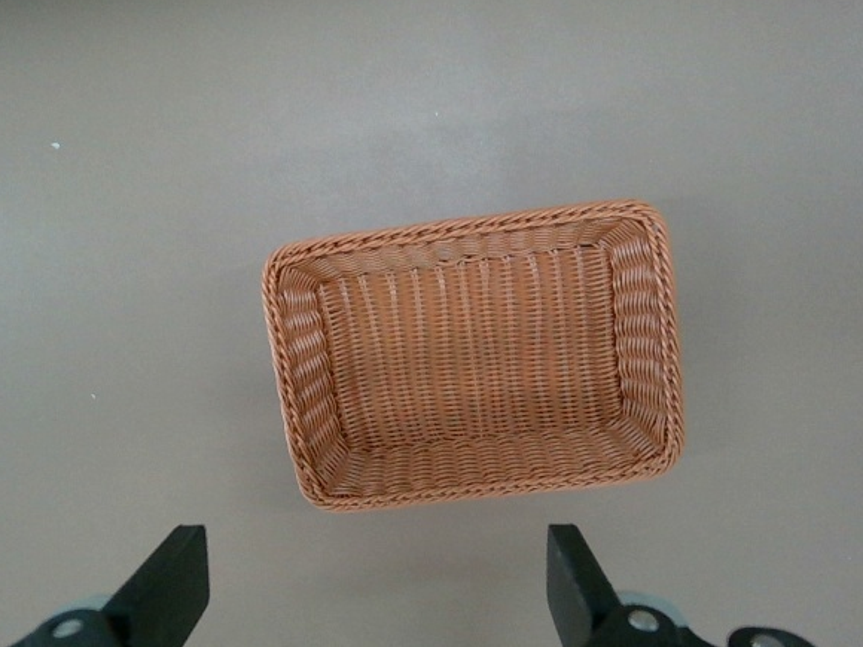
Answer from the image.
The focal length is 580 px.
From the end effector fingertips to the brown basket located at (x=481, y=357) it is 15.8 in.
